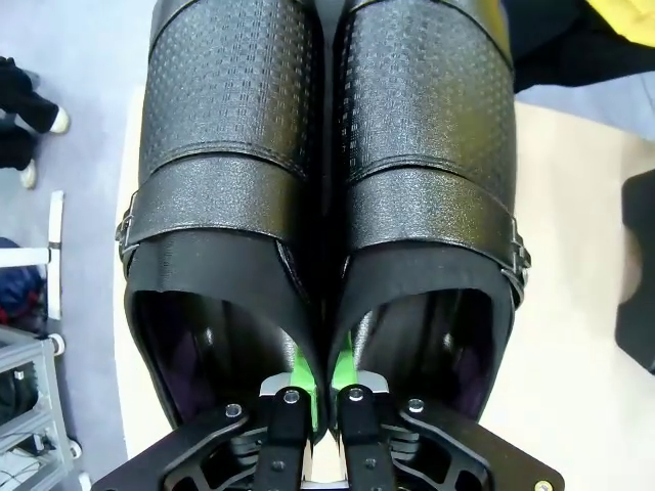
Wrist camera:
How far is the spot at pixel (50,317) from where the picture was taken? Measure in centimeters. 121.4 centimeters
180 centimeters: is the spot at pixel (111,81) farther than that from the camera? nope
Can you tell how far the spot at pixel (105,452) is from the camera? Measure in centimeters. 123.6 centimeters
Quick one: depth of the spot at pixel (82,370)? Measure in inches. 48.4 inches
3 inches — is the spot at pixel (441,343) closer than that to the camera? nope
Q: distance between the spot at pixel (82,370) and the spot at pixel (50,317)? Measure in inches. 10.1 inches
